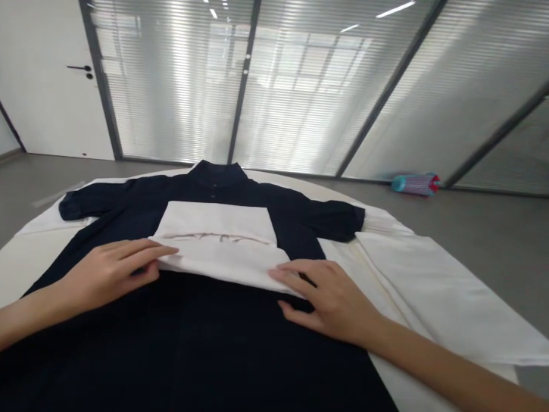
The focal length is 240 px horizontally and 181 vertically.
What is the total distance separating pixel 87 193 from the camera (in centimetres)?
48.7

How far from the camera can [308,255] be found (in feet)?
1.578

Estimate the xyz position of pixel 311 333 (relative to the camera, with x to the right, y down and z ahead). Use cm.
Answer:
(4.5, 22.5, 35.2)

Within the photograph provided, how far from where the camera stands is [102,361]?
0.254 m

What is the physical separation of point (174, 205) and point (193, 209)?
4.5 cm

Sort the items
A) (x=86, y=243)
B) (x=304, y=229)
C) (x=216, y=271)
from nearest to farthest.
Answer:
(x=216, y=271) < (x=86, y=243) < (x=304, y=229)

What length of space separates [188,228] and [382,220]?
44.5 centimetres

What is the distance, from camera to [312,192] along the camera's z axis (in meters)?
0.671

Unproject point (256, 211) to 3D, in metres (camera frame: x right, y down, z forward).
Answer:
(-0.041, 0.016, 0.531)

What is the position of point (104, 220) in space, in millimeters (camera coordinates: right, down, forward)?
(-331, 40, 412)

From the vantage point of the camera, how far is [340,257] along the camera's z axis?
0.487 meters

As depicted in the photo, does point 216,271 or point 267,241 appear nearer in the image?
point 216,271

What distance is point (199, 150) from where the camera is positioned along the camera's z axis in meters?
5.161

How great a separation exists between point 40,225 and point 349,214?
0.650 m

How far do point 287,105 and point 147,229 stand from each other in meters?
7.264

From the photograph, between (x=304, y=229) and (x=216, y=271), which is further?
(x=304, y=229)

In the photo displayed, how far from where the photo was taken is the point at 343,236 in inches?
21.15

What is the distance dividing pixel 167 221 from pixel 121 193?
186 mm

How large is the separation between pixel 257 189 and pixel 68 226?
44.0 centimetres

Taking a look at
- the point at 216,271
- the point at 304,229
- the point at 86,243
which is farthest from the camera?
the point at 304,229

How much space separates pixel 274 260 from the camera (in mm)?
370

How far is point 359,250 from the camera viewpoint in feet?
1.672

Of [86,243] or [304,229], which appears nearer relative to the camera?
[86,243]
